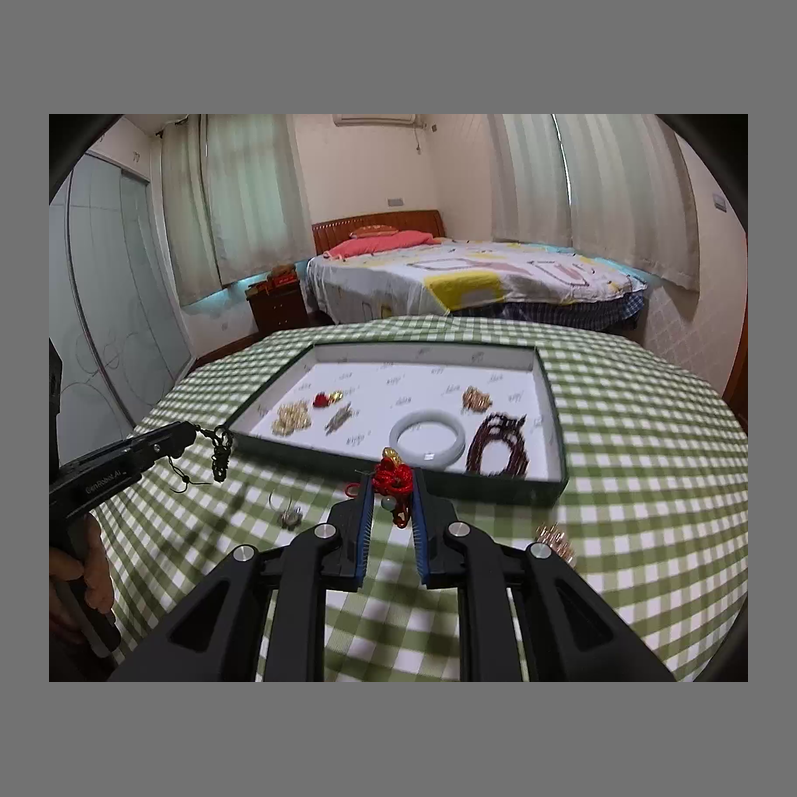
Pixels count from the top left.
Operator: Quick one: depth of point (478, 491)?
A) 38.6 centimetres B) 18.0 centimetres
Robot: B
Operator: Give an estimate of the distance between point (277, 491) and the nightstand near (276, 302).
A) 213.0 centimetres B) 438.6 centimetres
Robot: A
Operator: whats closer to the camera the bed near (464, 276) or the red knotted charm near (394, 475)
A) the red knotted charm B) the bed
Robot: A
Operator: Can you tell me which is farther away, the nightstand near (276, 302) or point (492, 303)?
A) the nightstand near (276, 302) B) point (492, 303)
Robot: A
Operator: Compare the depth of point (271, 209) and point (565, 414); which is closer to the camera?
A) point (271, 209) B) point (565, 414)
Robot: B
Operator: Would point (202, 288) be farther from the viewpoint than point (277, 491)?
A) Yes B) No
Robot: A
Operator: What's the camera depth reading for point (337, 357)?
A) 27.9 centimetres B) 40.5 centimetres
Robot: B
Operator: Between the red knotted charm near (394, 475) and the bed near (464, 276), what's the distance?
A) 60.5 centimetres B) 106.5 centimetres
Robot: A
